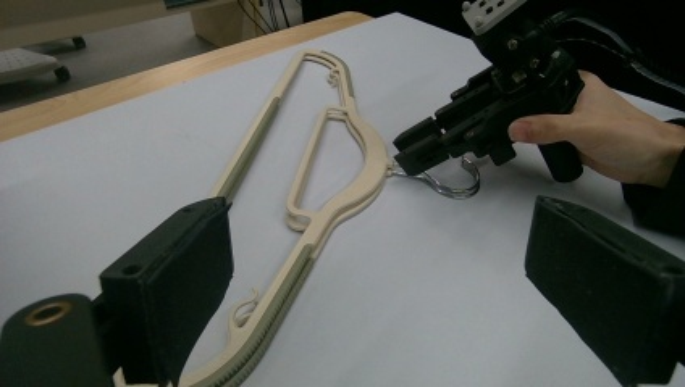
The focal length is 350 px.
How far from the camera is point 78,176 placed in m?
0.281

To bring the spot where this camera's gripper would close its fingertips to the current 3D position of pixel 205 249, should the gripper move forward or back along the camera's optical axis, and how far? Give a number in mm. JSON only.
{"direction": "back", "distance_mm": 34}

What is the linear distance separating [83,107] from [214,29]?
1606mm

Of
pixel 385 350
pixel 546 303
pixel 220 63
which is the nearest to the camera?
pixel 385 350

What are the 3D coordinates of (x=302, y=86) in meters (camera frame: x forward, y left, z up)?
(0.406, 0.047, 0.124)

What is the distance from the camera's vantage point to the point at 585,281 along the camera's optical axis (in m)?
0.075

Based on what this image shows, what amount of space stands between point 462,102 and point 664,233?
18.5 centimetres

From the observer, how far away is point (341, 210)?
0.866ft

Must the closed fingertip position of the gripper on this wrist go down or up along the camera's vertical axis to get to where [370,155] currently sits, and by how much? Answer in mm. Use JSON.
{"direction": "up", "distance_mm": 41}

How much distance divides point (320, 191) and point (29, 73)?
5.729 ft

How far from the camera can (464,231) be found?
0.264 m

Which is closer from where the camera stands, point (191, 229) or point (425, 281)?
point (191, 229)

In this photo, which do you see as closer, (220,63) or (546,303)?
(546,303)

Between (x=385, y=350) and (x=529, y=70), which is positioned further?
(x=529, y=70)

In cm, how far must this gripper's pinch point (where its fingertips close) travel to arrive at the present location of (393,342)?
12.0

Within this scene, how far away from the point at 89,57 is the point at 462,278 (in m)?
2.078

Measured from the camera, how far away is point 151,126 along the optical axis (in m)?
0.334

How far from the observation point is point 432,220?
27.1cm

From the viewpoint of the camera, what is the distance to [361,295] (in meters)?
0.222

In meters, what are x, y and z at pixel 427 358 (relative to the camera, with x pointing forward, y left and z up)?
(0.196, -0.047, -0.093)

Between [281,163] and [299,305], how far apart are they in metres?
0.136

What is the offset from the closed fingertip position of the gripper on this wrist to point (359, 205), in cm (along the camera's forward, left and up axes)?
(16.2, -0.3, -0.2)

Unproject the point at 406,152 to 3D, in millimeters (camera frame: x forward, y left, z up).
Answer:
(284, -51, 33)

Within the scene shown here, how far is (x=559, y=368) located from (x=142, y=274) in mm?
224

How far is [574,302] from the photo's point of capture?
7.9 cm

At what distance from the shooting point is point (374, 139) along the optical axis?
0.328m

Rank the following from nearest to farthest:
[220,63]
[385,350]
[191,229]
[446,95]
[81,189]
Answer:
[191,229] < [385,350] < [81,189] < [446,95] < [220,63]
